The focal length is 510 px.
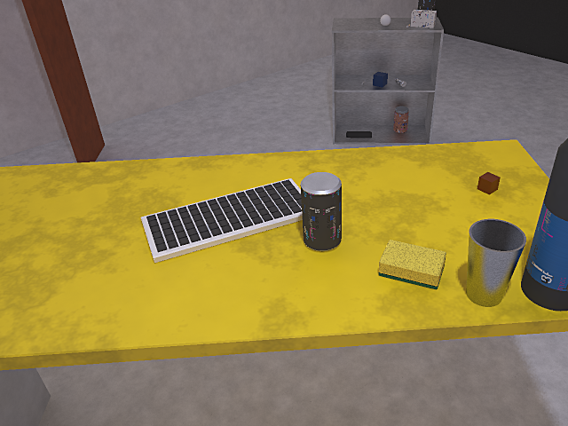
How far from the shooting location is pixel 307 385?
1.624 m

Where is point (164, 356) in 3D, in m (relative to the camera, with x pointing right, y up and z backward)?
(-0.168, -0.202, -0.731)

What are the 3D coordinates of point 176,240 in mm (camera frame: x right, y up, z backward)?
(-184, -48, -885)

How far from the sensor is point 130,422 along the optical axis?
1.568 meters

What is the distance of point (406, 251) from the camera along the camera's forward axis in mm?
799

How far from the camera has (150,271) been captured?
2.790ft

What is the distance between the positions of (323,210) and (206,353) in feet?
0.911

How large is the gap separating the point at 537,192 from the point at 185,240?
67.4cm

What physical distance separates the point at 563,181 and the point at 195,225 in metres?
0.596

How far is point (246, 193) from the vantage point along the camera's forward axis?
999mm

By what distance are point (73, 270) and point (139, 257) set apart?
10.6cm

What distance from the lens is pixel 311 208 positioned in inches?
31.92

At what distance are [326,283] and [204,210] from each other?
0.948ft

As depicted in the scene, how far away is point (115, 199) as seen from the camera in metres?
1.038

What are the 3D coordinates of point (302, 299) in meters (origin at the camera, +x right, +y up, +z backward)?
(0.028, -0.131, -0.772)

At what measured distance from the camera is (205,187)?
3.455 feet

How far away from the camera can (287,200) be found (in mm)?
966

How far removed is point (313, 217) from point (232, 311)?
0.195 meters
